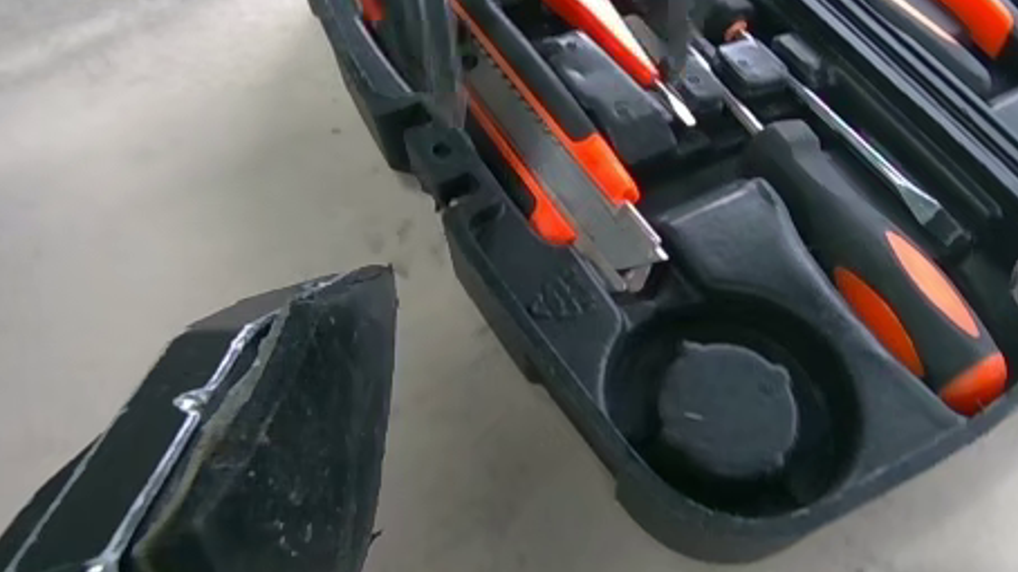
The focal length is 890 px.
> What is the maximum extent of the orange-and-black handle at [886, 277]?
91 millimetres
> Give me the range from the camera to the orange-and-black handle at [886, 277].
225 millimetres
